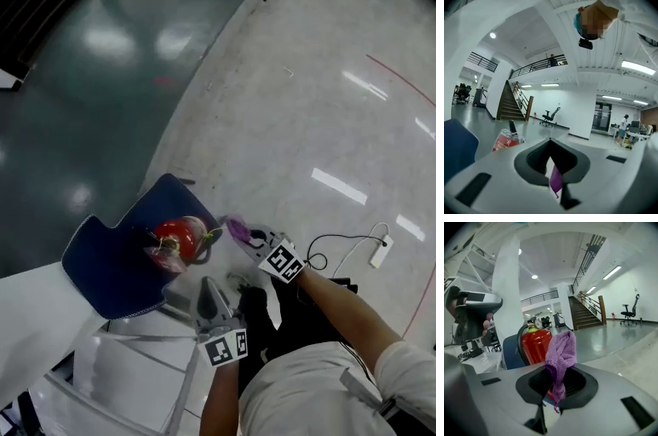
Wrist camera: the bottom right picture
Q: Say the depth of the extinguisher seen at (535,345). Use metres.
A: Roughly 0.191 metres
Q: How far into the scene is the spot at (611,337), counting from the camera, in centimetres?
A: Roughly 94.8 centimetres
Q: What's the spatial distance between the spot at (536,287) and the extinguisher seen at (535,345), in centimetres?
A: Roughly 716.9 centimetres
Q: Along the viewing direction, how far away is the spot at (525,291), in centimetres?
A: Roughly 588.2 centimetres
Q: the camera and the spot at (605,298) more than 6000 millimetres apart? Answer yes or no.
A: No
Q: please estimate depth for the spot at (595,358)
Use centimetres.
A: Roughly 63.9 centimetres
